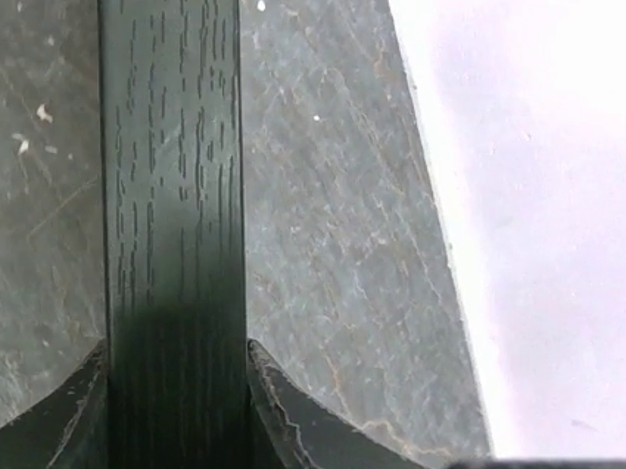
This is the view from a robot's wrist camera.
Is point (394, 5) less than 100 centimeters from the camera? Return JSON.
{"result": true}

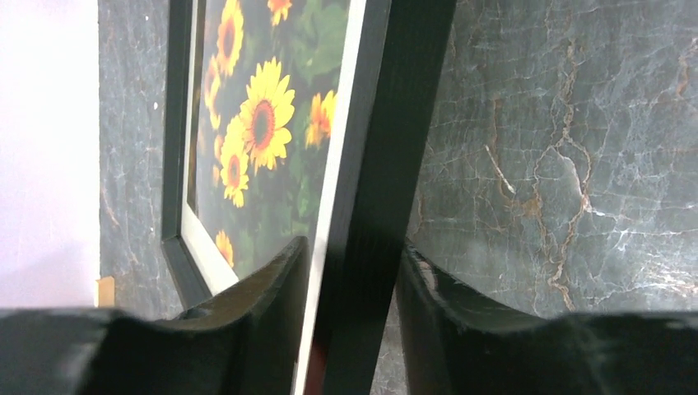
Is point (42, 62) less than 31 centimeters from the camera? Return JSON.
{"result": false}

